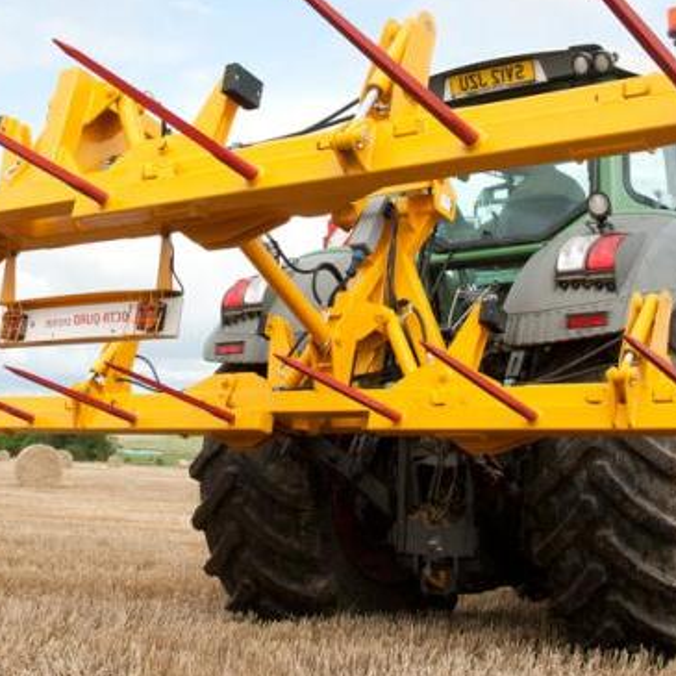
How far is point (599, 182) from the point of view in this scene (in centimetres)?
532

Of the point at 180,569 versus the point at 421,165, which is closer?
the point at 421,165

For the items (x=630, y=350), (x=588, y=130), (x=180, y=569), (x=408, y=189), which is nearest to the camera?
(x=588, y=130)

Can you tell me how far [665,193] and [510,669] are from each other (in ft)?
7.56

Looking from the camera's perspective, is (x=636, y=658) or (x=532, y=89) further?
(x=532, y=89)

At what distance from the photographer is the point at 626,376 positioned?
3890 mm

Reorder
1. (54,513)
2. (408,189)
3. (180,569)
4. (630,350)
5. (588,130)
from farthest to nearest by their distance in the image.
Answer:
(54,513) → (180,569) → (408,189) → (630,350) → (588,130)

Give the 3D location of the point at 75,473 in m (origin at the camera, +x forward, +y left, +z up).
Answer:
(24.18, 4.73, -2.42)

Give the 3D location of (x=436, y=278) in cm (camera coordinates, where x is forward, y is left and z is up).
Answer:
(556, -40, 25)

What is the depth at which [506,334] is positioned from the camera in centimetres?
459

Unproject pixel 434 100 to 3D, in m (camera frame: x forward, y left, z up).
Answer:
(3.11, -0.23, 0.55)

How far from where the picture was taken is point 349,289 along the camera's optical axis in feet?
15.7

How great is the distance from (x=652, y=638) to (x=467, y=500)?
776 mm

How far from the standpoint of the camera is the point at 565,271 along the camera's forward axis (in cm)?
452

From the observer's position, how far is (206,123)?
3.87m

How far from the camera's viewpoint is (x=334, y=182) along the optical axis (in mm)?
3426

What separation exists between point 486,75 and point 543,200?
0.57 m

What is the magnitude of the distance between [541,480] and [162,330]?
1.37 metres

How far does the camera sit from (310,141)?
11.5 feet

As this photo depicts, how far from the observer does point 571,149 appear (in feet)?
10.3

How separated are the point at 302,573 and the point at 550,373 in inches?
51.4

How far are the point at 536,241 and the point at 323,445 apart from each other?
118cm
